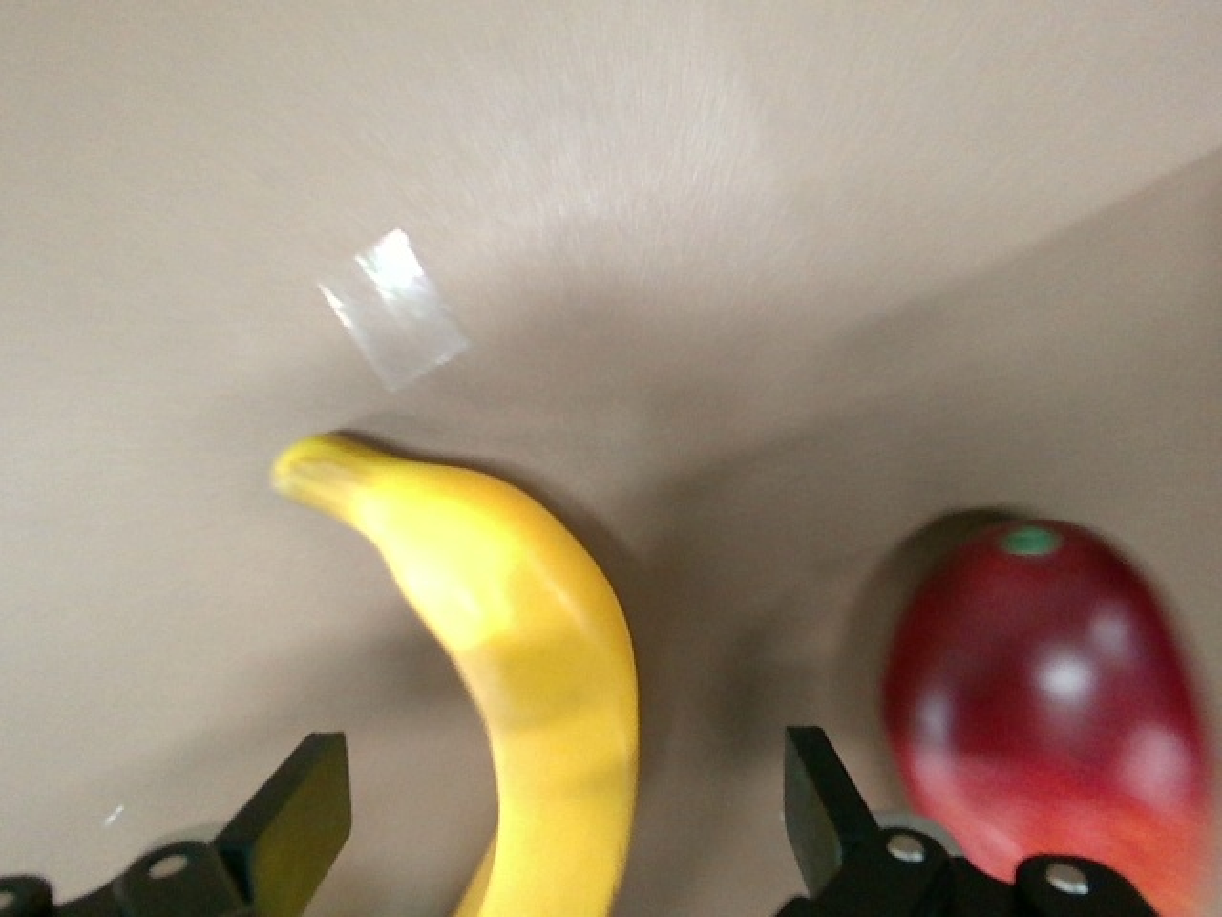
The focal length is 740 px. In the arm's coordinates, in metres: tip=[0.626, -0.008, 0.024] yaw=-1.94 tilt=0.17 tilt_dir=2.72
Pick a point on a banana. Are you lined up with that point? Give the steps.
Banana: pixel (522, 640)
Going straight down, the gripper lands at: (570, 746)
Gap right in the image ~ -0.010 m
Gap up in the image ~ 0.025 m
Image right, in the arm's axes = (cos(yaw), sin(yaw)) = (cos(-1.94), sin(-1.94)) = (-0.361, -0.933)
Image up, in the arm's axes = (-sin(yaw), cos(yaw)) = (0.933, -0.361)
Move = gap right * image right + gap up * image up = -0.010 * (-0.361, -0.933) + 0.025 * (0.933, -0.361) = (0.027, 0.000) m
Target = tip + move = (0.626, -0.008) + (0.027, 0.000) = (0.653, -0.008) m
Length of the move = sqrt(0.027**2 + 0.000**2) = 0.027 m
Lined up (within 0.02 m)? 0.027 >= 0.02, so no
